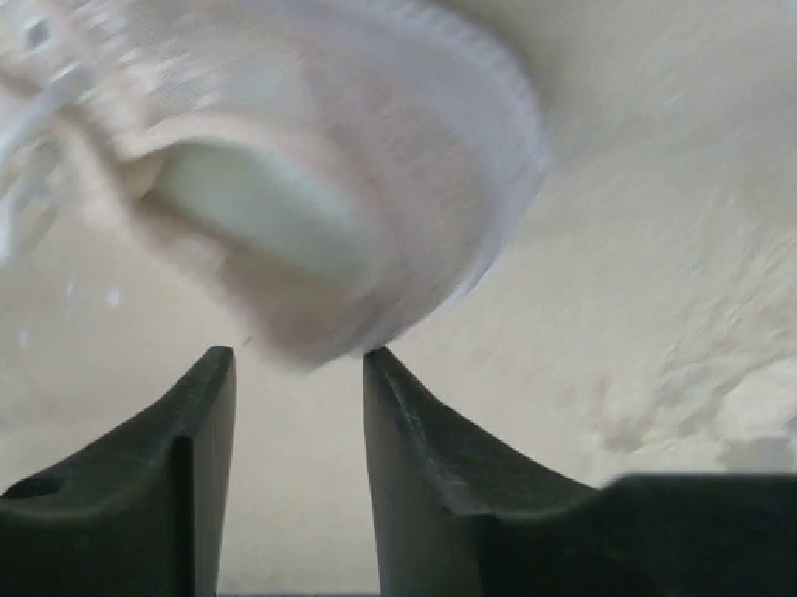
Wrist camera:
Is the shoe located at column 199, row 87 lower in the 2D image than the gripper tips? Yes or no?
No
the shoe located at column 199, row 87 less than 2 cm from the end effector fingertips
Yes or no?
No
